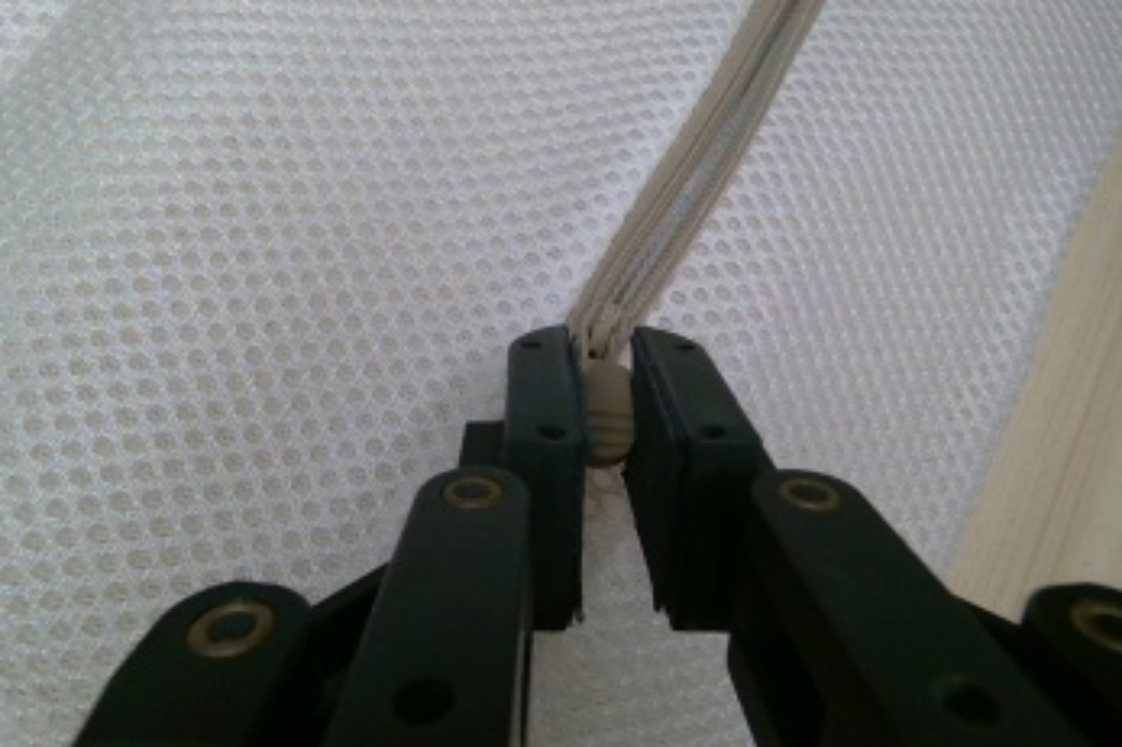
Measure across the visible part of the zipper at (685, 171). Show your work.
Physical span ≈ 1.3 cm
Endpoints: (664, 159), (720, 192)
Apparent span = √((720 - 664)² + (192 - 159)²) = 65 px
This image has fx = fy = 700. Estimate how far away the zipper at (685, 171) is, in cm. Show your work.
Depth = focal length · physical span / apparent span = 700 · 1.3 / 65 = 14.0 cm
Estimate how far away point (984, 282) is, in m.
0.150
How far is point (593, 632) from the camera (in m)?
0.123
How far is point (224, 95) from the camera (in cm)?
13.2
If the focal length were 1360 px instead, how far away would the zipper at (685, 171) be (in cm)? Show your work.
Depth = focal length · physical span / apparent span = 1360 · 1.3 / 65 = 27.2 cm
